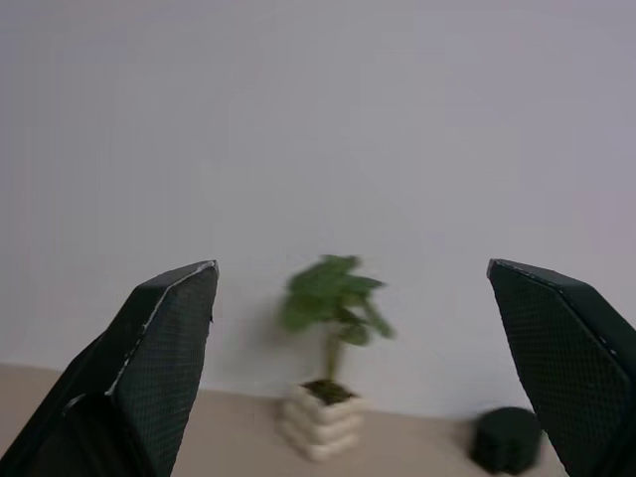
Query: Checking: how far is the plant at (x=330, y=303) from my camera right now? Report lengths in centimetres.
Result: It's 52.4 cm away.
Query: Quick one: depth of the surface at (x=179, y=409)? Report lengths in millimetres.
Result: Close to 75 mm.
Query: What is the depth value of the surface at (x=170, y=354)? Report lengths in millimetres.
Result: Roughly 72 mm.
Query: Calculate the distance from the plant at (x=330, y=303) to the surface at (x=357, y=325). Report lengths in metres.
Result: They're about 0.058 m apart.
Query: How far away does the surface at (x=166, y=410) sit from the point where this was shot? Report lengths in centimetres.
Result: 7.0 cm, roughly.
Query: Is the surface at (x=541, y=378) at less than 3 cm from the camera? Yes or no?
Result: No.
